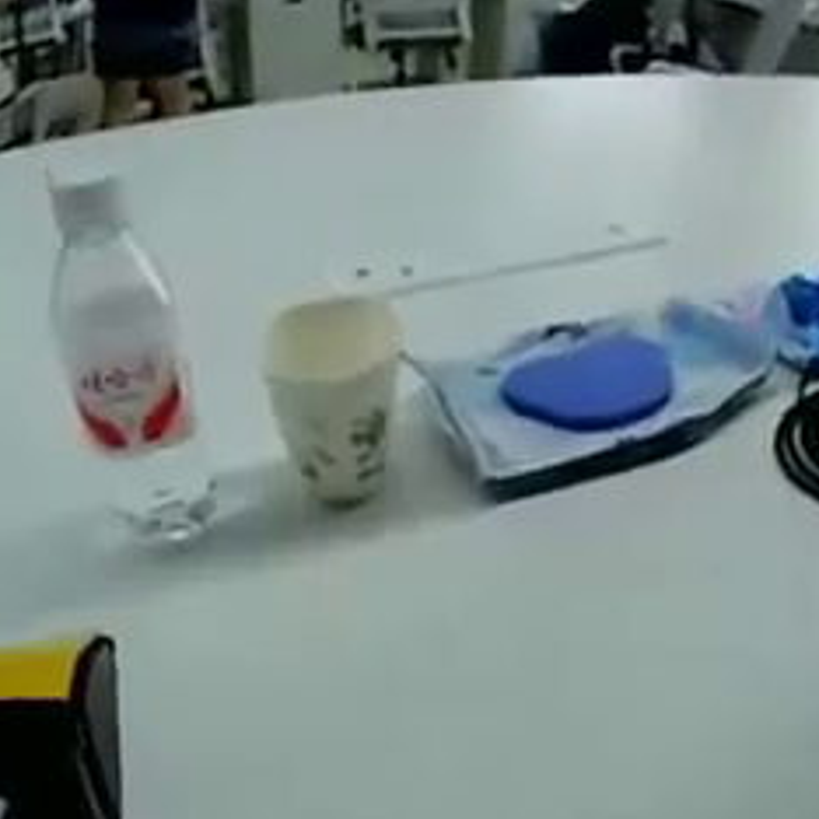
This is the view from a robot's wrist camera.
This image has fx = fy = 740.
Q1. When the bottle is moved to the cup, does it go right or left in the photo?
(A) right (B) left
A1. (A) right

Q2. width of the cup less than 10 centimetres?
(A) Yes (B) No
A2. (A) Yes

